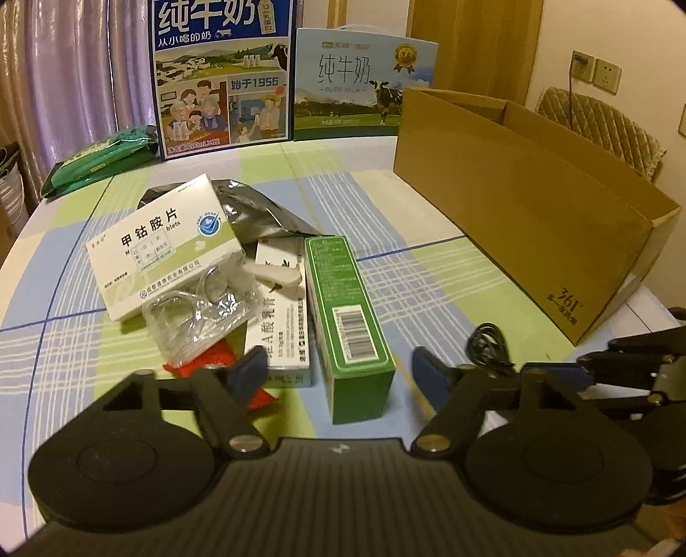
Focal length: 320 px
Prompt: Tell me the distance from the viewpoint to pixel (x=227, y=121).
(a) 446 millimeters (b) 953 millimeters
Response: a

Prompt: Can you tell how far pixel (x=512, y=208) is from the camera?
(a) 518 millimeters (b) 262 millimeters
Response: b

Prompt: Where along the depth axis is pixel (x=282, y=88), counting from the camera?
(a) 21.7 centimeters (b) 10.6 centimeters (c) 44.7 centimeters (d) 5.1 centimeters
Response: c

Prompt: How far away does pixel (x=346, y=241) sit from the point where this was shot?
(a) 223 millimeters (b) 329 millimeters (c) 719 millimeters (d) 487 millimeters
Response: a

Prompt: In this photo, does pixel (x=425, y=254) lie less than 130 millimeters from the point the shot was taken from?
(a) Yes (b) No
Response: b

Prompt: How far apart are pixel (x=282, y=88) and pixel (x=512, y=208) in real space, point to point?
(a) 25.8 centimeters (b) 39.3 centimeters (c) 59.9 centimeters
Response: b

